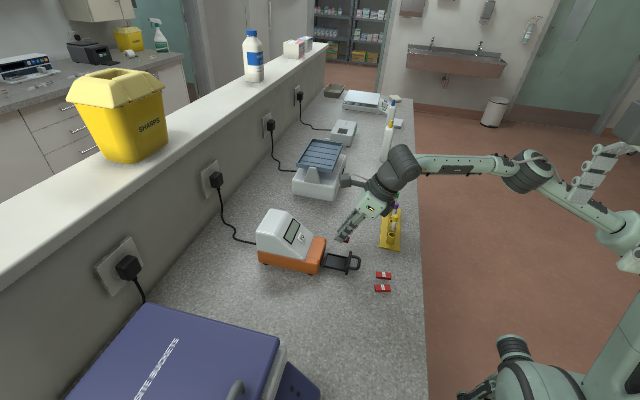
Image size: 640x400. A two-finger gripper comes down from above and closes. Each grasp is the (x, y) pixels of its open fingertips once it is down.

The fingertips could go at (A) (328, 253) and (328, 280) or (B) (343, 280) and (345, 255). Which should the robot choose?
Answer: B

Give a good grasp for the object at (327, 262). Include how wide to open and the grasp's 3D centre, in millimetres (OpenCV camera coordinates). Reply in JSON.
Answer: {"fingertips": [[339, 278], [341, 253]], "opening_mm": 83, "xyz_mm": [53, 169, 758]}

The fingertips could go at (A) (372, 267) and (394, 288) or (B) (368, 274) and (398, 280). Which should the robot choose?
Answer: B

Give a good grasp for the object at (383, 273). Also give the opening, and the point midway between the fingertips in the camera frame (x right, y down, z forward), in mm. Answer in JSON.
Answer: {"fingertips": [[369, 273], [397, 277]], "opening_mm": 73, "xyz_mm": [162, 192, 750]}

